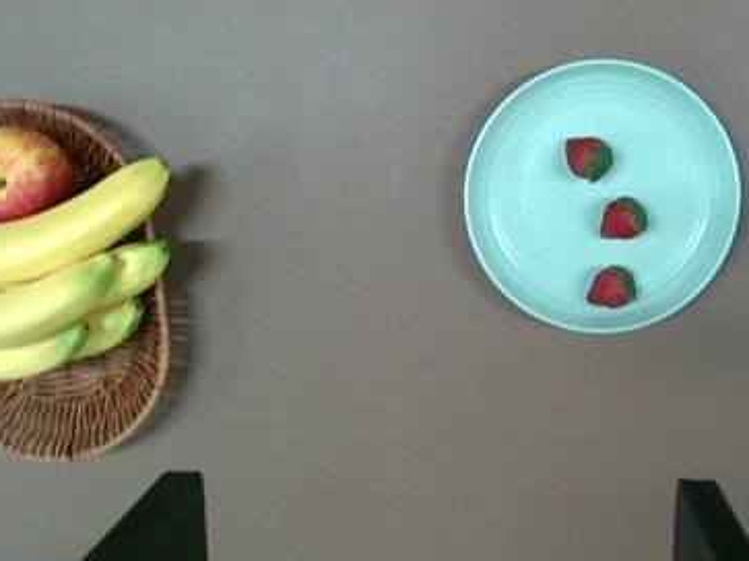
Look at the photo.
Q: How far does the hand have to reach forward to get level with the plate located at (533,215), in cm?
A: 44.2 cm
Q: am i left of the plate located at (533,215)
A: Yes
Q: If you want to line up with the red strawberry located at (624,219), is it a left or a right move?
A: Right
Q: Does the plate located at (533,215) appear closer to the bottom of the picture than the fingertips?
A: No
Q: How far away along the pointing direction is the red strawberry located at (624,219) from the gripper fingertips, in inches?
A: 16.8 in
